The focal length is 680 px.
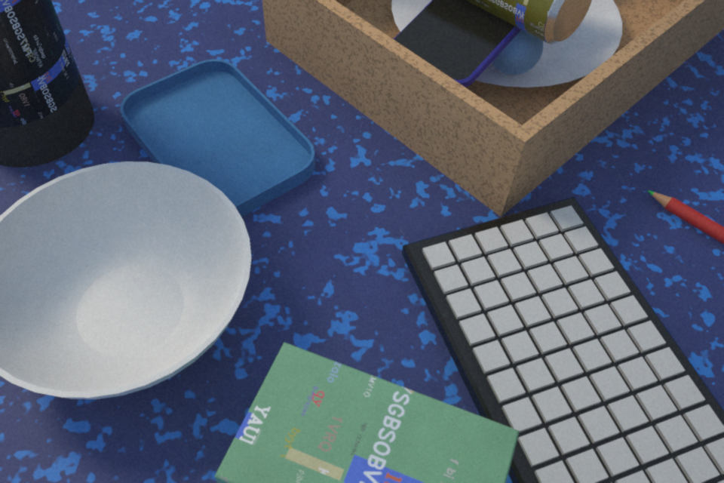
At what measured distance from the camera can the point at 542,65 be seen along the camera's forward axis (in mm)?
562

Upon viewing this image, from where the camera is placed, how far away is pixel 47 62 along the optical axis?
44.9 cm

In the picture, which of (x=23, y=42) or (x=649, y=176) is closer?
(x=23, y=42)

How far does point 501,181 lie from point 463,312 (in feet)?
0.326

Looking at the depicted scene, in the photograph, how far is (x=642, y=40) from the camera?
0.483 m

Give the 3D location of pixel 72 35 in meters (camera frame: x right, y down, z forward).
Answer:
(-0.248, -0.176, 0.582)

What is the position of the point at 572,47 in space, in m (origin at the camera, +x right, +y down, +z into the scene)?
(0.178, -0.164, 0.577)

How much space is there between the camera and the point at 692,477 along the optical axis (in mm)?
360

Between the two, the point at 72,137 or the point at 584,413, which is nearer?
the point at 584,413

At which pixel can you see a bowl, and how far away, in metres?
(117, 278), 0.436 metres

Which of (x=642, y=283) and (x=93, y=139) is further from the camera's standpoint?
(x=93, y=139)

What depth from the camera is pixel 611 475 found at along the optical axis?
0.362m

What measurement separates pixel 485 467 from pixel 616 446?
105mm

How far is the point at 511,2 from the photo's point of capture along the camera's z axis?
487 millimetres

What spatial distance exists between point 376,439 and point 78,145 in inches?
13.20

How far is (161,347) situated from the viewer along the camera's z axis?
40.8cm

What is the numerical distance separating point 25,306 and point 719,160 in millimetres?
498

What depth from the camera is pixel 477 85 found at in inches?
21.93
